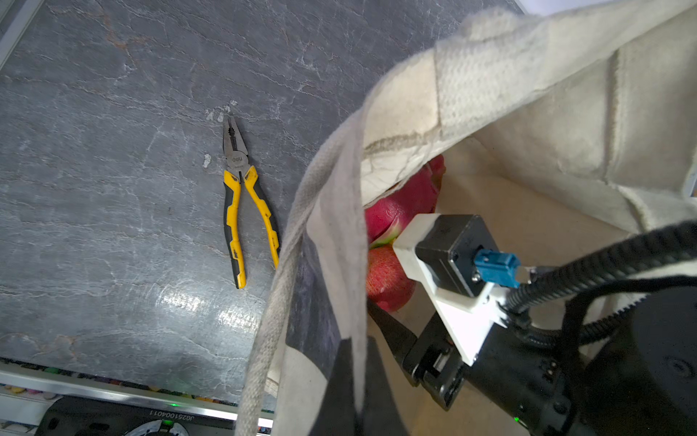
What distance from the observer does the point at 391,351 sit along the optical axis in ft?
0.593

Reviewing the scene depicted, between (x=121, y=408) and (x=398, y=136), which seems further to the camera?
(x=121, y=408)

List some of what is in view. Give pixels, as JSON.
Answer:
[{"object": "pink dragon fruit", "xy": [407, 200]}]

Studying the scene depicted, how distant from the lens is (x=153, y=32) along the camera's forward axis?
24.8 centimetres

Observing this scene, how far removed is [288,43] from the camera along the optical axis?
0.296m

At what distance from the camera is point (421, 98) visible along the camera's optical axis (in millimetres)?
86

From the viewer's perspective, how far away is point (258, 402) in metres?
0.123

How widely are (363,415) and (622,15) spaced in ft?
0.471

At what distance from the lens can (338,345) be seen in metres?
0.091

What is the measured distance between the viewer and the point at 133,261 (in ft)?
0.821

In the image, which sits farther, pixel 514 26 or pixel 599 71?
pixel 599 71

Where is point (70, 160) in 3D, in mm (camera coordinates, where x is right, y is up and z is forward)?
(-266, 48, 230)

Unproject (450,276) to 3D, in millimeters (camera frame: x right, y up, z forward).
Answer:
(53, -31, 131)

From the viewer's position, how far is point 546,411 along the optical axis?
0.435 ft

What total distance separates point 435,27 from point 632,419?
0.441 m

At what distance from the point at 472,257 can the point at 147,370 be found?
341mm

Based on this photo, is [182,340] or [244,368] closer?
[182,340]

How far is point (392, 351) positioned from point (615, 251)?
0.139 metres
